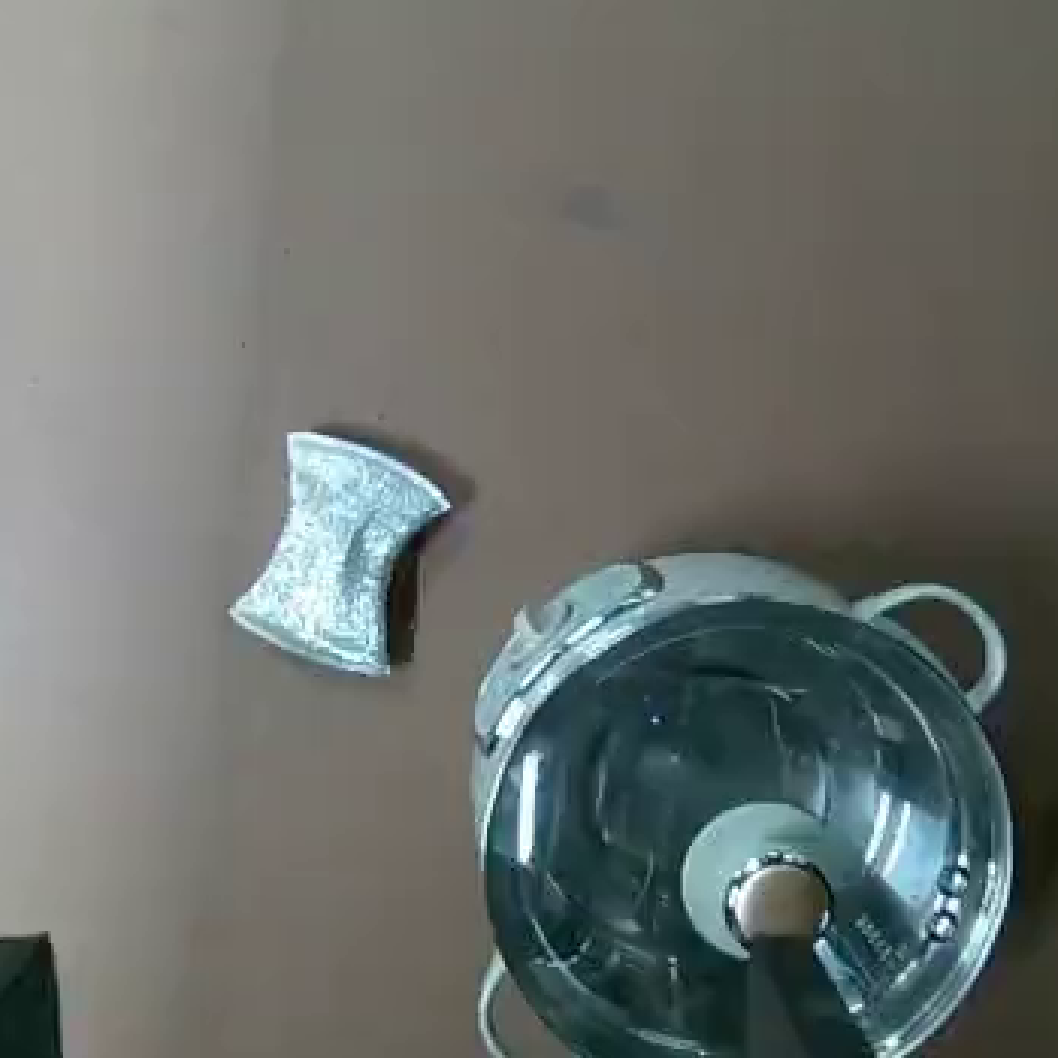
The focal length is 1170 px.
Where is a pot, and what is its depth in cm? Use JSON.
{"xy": [705, 714], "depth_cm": 63.5}
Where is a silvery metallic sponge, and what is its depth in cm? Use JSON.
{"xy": [358, 503], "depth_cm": 63.4}
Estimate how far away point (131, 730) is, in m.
0.662
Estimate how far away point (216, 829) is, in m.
0.668
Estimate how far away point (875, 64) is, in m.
0.621
